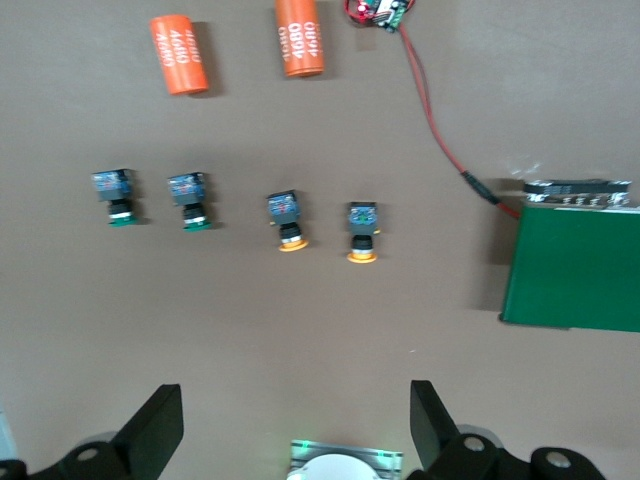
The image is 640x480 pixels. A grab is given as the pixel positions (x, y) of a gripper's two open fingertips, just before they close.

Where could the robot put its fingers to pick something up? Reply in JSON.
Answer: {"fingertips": [[268, 222], [309, 215]]}

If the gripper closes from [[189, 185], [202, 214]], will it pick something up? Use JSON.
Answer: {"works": false, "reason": "too_narrow"}

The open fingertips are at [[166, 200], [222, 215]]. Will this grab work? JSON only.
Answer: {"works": true}

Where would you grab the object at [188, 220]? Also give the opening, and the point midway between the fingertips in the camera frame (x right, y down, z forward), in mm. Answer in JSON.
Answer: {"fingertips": [[184, 169], [207, 229]], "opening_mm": 89, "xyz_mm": [-178, -62, 540]}

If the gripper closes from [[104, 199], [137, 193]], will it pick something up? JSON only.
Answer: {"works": true}

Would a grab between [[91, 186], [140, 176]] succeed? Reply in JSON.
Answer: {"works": true}

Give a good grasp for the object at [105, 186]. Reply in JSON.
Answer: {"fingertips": [[119, 164], [140, 224]]}

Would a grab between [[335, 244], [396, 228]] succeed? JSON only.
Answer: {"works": true}

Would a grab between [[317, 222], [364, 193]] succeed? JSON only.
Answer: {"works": false, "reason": "slips"}

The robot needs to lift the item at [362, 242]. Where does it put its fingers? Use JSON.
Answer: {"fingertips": [[342, 229], [386, 230]]}

